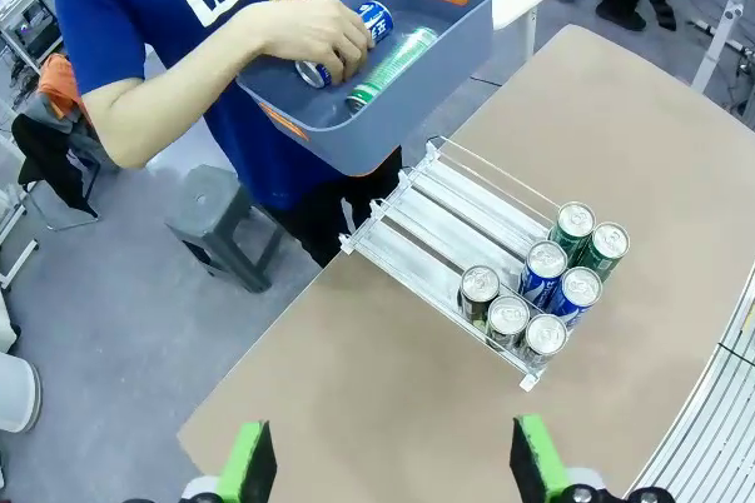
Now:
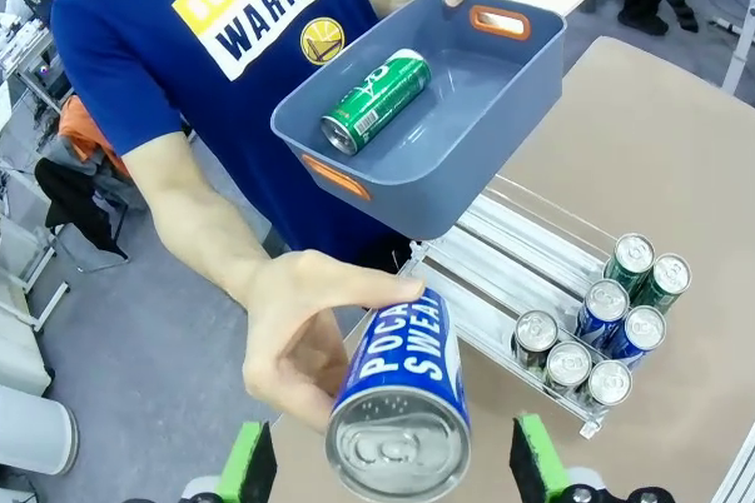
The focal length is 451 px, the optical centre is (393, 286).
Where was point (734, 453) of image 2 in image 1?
[669, 417]
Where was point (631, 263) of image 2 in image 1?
[572, 228]
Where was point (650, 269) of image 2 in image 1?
[590, 234]
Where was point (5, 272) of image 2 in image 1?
out of view
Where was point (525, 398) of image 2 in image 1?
[470, 351]
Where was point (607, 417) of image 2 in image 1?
[546, 371]
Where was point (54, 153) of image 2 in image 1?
[31, 109]
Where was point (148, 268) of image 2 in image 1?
[117, 226]
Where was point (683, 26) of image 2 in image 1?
[661, 24]
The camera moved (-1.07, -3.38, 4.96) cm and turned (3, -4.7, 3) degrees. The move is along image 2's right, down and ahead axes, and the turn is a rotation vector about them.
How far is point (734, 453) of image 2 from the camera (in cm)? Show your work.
Match in image 1: (669, 417)
Lens distortion: too large to triangulate
Estimated depth ≈ 48.0 cm
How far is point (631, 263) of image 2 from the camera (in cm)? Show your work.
Match in image 1: (572, 228)
Lens distortion: too large to triangulate
Estimated depth ≈ 49.0 cm
